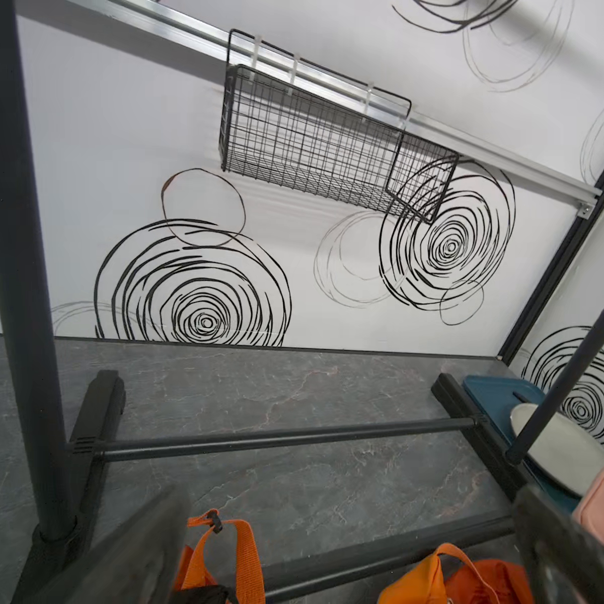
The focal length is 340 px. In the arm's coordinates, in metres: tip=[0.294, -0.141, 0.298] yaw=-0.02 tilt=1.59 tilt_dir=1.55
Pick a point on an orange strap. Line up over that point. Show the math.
Orange strap: at (195, 573)
Going straight down, the gripper lands: below the picture
Gap right in the picture ≈ -0.055 m
Gap up in the picture ≈ 0.086 m
Picture right, in the arm's axes = (cos(yaw), sin(yaw)) = (cos(-0.02), sin(-0.02)) = (1.000, -0.020)
Picture up, in the arm's axes = (-sin(yaw), cos(yaw)) = (0.020, 1.000)
Move = gap right × picture right + gap up × picture up = -0.055 × (1.000, -0.020) + 0.086 × (0.020, 1.000) = (-0.053, 0.087) m
New position = tip + move = (0.294, -0.141) + (-0.053, 0.087) = (0.241, -0.054) m
Distance to move = √((-0.053)² + 0.087²) = 0.102 m
Lined up before the move (within 0.02 m)? 0.102 ≥ 0.02, so no
